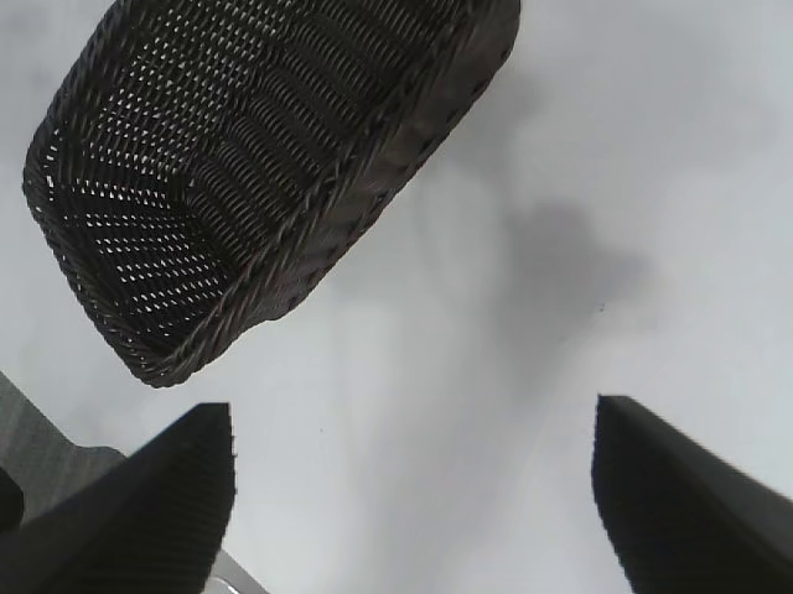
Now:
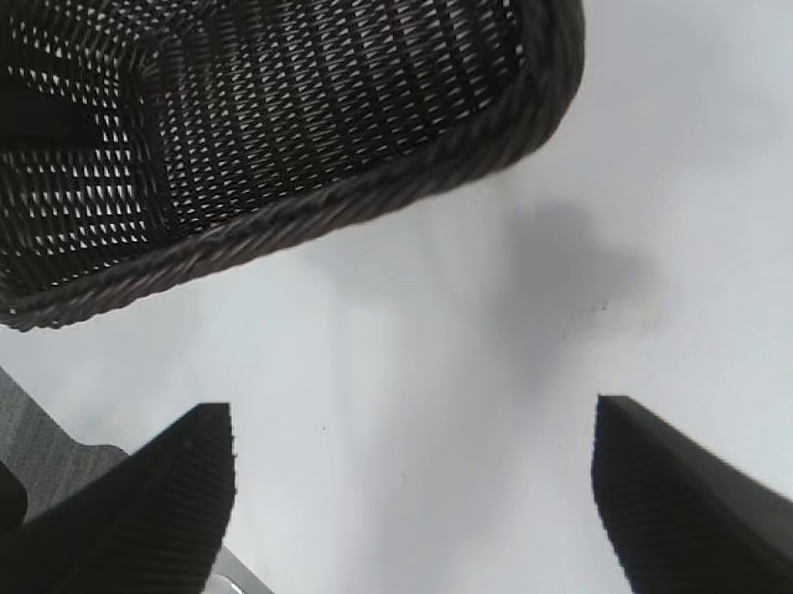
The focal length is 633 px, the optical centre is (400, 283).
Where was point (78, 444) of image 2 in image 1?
[76, 446]
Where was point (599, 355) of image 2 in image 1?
[598, 356]
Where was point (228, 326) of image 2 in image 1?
hidden
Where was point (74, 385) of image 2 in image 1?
[72, 387]
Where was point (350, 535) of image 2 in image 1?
[348, 537]
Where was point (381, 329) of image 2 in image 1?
[379, 330]
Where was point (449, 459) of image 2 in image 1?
[447, 461]
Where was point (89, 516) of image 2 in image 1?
on the gripper
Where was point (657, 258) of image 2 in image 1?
[656, 258]
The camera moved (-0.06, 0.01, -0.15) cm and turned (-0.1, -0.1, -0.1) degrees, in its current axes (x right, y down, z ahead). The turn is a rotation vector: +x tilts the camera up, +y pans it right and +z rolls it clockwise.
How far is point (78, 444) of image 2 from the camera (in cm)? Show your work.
Match in image 1: (76, 446)
Lens distortion: small
Without the rotation = (76, 446) rotated by (0.1, 0.1, 0.1) degrees = (77, 444)
Disparity in x = 77 - 78 = -1 px, too small to triangulate
Estimated depth: about 50.7 cm
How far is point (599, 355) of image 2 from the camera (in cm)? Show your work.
Match in image 1: (598, 356)
Lens distortion: small
Without the rotation = (598, 356) rotated by (0.1, 0.1, 0.1) degrees = (599, 355)
Disparity in x = 599 - 599 = 0 px, too small to triangulate
Estimated depth: about 31.0 cm
